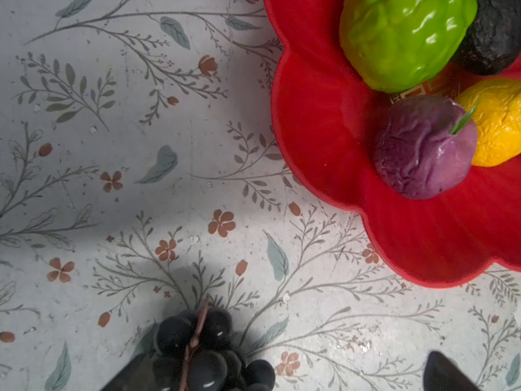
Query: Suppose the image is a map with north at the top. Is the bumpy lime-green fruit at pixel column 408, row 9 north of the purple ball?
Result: yes
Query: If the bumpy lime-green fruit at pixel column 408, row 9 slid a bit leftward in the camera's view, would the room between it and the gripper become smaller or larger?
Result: smaller
